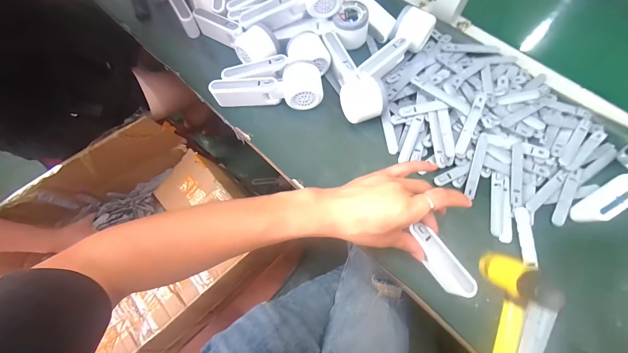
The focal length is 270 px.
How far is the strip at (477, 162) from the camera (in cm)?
38.6
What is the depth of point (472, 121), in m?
0.392
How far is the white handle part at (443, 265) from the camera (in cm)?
32.2
